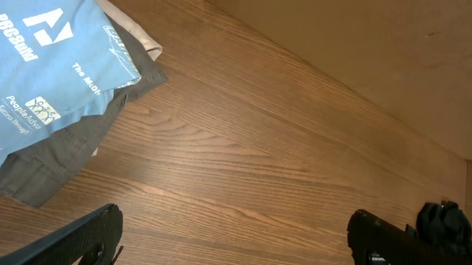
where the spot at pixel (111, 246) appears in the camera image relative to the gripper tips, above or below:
below
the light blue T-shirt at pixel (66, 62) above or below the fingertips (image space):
above
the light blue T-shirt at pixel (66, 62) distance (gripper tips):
30.5 cm
